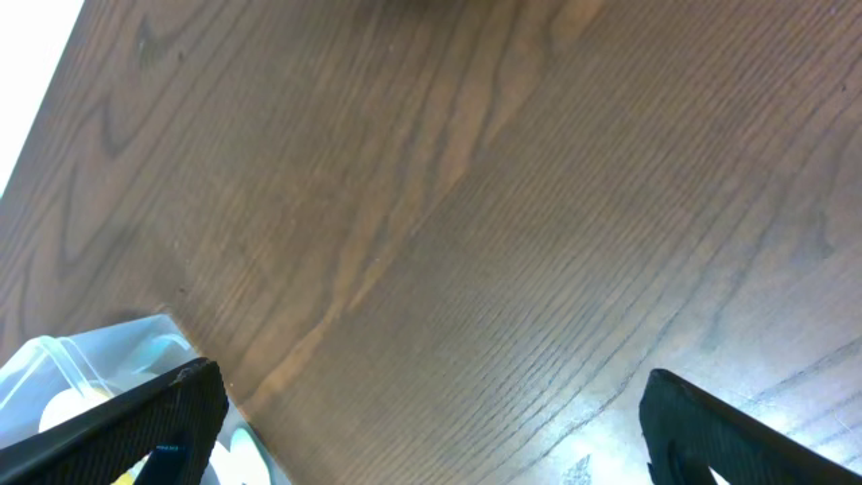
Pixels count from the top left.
Which way must you shift to be aligned with the container at <81, 364>: left or right? Left
What is the depth value of the container at <81, 364> in inches? Around 11.3 inches
